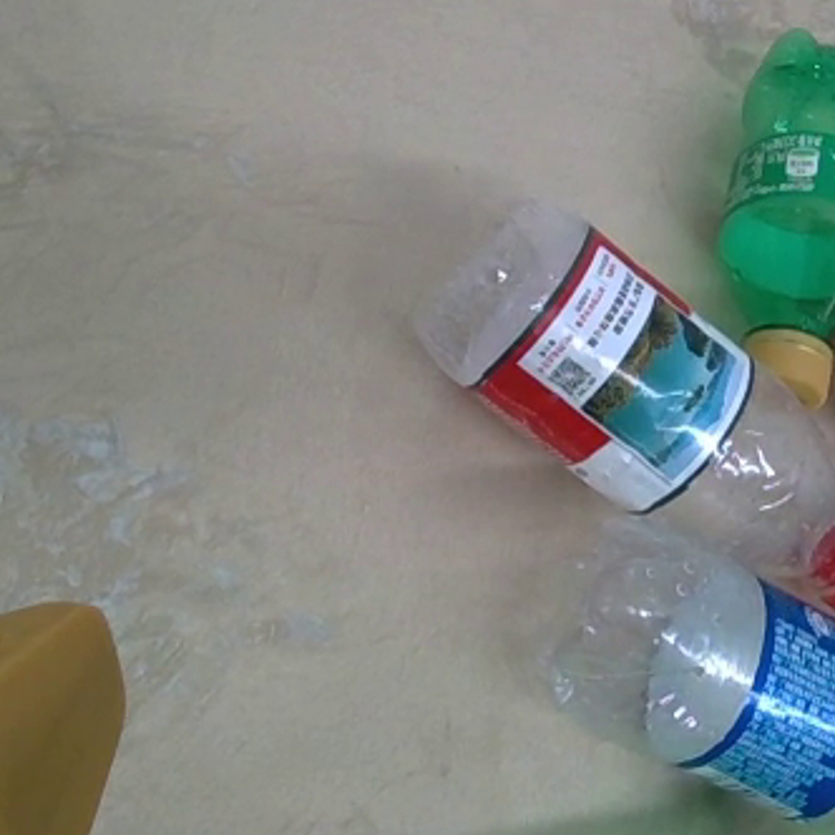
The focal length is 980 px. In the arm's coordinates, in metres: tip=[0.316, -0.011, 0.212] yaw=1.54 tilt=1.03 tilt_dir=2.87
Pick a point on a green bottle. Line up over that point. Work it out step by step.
Green bottle: pixel (808, 194)
Where the gripper would land: (261, 765)
Gap right in the image ≈ 0.152 m
Gap up in the image ≈ 0.183 m
Image right, in the arm's axes = (cos(yaw), sin(yaw)) = (cos(1.54), sin(1.54)) = (0.031, 1.000)
Image up, in the arm's axes = (-sin(yaw), cos(yaw)) = (-1.000, 0.031)
Move = gap right * image right + gap up * image up = 0.152 * (0.031, 1.000) + 0.183 * (-1.000, 0.031) = (-0.178, 0.158) m
New position = tip + move = (0.316, -0.011) + (-0.178, 0.158) = (0.138, 0.147) m
Length of the move = sqrt((-0.178)^2 + 0.158^2) = 0.238 m
Already lined up (within 0.02 m)? 0.238 >= 0.02, so no
